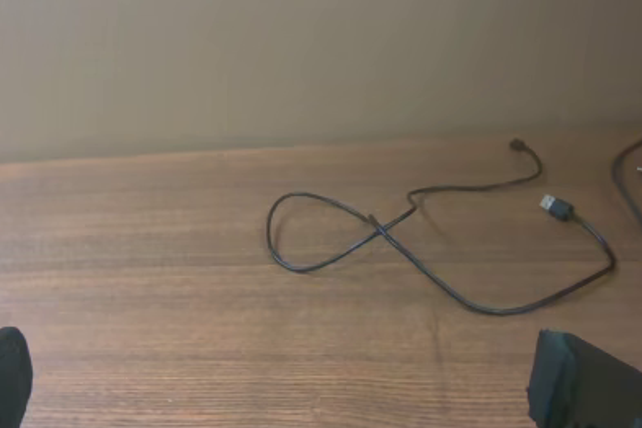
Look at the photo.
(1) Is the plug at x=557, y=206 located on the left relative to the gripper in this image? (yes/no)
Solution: No
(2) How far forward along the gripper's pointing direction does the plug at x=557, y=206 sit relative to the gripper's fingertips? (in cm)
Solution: 32.2
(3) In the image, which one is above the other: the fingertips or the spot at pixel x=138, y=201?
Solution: The spot at pixel x=138, y=201
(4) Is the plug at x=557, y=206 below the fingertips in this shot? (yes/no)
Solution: No
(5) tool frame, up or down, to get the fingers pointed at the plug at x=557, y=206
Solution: down
